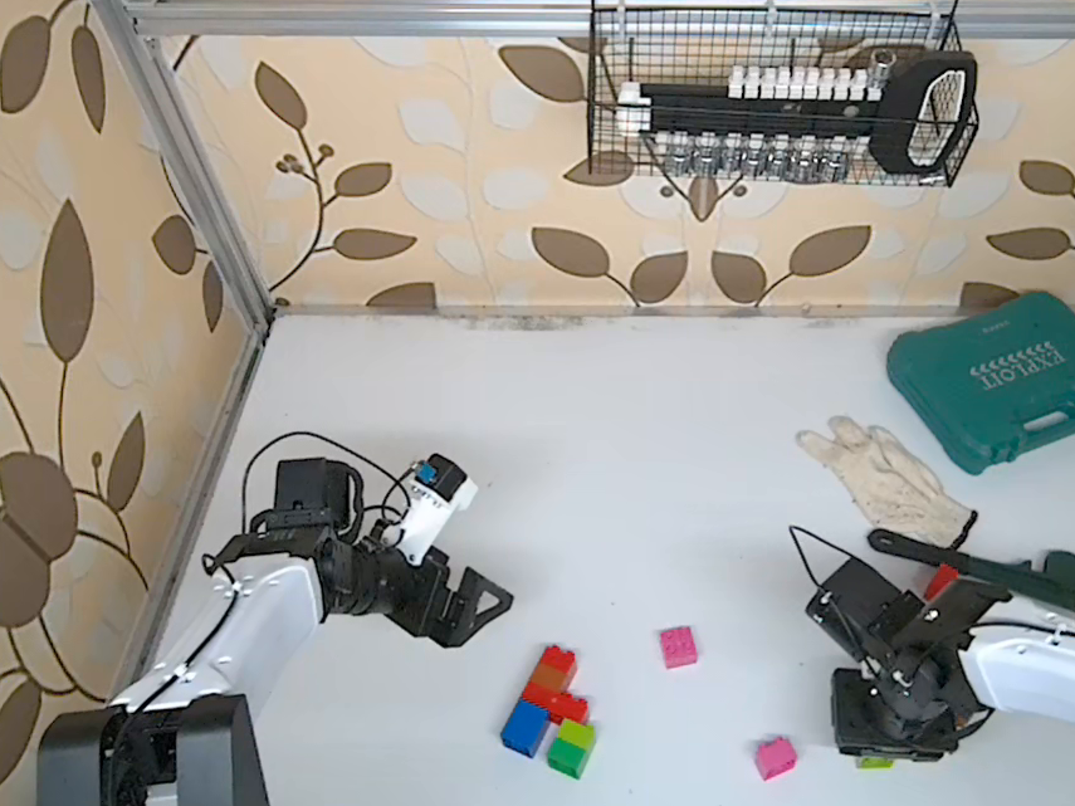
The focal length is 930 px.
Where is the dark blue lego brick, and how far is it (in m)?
(526, 728), 0.879 m
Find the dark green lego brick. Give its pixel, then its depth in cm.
(566, 757), 84.5 cm
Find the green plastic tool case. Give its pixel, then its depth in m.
(992, 379), 1.090 m
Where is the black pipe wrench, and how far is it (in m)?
(1061, 575), 0.974 m
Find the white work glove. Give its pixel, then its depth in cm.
(890, 485), 104.5 cm
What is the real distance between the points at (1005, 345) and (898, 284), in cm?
16.7
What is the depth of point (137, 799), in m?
0.47
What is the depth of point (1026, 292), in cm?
121.0
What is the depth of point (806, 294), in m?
1.24
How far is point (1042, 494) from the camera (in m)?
1.05
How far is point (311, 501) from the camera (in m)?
0.72
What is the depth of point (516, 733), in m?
0.86
